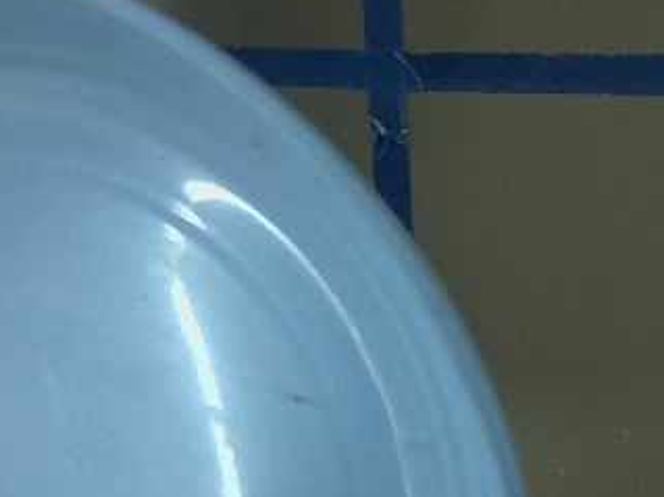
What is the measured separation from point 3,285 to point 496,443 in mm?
100

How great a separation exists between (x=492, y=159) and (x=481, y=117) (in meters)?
0.011

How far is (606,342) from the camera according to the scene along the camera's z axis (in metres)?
0.247

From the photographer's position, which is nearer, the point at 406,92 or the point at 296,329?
the point at 296,329

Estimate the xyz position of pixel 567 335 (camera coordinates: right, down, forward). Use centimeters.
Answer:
(6.2, 2.3, 25.0)

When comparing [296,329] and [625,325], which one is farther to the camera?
[625,325]

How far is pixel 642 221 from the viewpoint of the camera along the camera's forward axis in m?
0.232

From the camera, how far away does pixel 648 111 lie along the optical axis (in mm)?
223

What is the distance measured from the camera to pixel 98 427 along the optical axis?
20.1 cm

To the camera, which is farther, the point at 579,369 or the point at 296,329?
the point at 579,369

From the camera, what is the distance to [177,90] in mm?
166

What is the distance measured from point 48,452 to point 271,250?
6.8cm

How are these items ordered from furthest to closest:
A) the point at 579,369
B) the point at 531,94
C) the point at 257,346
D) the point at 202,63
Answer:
the point at 579,369 → the point at 531,94 → the point at 257,346 → the point at 202,63

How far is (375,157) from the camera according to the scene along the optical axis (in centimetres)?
24.9

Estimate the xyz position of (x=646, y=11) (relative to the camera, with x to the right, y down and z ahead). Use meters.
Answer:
(0.072, -0.055, 0.215)

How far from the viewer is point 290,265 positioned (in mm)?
178

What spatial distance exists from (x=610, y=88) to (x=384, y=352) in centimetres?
9.4

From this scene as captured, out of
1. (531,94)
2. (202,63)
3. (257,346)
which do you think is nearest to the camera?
(202,63)

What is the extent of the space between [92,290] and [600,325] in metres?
0.128

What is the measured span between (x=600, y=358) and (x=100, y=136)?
141 mm

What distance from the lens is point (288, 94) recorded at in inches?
9.89

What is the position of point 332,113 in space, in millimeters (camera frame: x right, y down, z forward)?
(0, -35, 249)

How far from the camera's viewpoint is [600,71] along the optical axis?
22.3 cm
